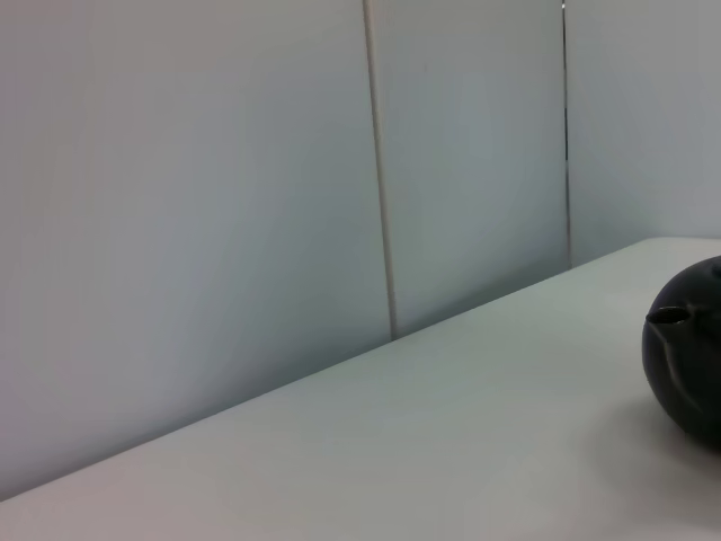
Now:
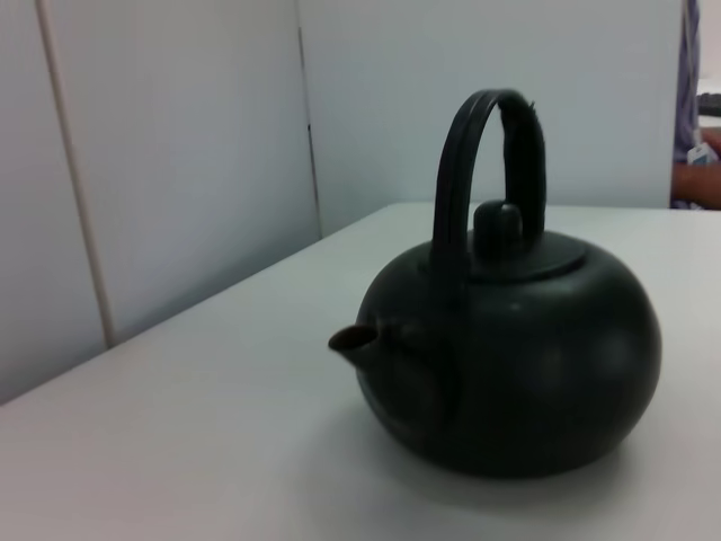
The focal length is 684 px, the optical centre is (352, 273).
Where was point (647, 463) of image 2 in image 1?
out of view
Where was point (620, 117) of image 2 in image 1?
out of view
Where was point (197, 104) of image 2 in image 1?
[476, 137]
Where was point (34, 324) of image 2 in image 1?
[344, 311]
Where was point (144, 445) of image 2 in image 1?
[444, 411]
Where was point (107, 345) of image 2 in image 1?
[392, 337]
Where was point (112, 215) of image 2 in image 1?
[404, 229]
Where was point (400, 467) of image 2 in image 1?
[687, 455]
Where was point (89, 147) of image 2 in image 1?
[394, 170]
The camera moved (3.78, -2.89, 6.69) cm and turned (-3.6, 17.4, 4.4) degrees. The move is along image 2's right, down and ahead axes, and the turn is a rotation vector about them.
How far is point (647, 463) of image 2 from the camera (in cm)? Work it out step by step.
Match in image 1: out of view, so can't triangulate
Depth by eye ~ 29.0 cm
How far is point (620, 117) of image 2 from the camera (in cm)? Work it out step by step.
Match in image 1: out of view, so can't triangulate
Depth by eye ~ 67.9 cm
